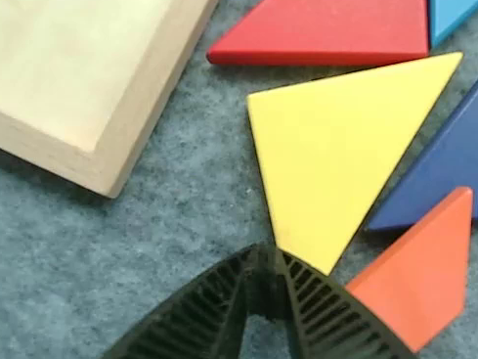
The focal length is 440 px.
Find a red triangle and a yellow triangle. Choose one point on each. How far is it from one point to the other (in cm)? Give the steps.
Red triangle: at (412, 286), depth ≈ 12.1 cm
Yellow triangle: at (332, 138), depth ≈ 13.1 cm
Gap in the image plane ≈ 4.7 cm
Depth gap = 13.1 - 12.1 = 1.0 cm
Total distance = √(gap in the image plane² + depth gap²) = √(4.7² + 1.0²) = 4.8 cm
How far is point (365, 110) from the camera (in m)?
0.132
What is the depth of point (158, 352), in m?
0.084
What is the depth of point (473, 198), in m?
0.131
